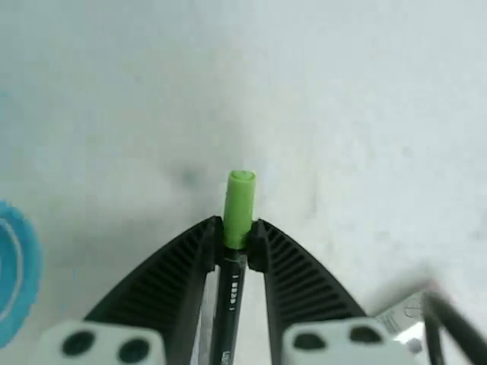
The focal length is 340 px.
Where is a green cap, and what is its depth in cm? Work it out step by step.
Pixel: (240, 199)
Endpoints: (234, 248), (242, 170)
Apparent size = √((242 − 234)² + (248 − 170)²) = 78 px
Physical size ≈ 3.0 cm
Distance from the camera = focal length × physical size ÷ apparent size = 340 × 3.0 ÷ 78 = 13.1 cm
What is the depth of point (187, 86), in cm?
14.9
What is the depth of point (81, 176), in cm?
15.8
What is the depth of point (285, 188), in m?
0.159
